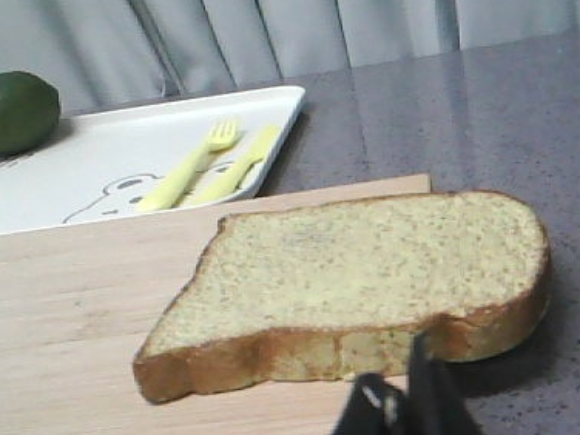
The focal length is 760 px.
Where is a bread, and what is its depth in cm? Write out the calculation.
Position in the image: (364, 275)
Endpoints: (163, 312), (548, 266)
Size in the image = √((548 - 163)² + (312 - 266)²) = 388 px
Actual size ≈ 14.1 cm
Depth = focal length · actual size / size in the image = 760 · 14.1 / 388 = 27.6 cm
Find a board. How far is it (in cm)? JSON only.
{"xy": [40, 408], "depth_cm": 27.0}
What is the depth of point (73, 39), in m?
0.77
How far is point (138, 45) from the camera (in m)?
0.74
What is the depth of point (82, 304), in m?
0.34
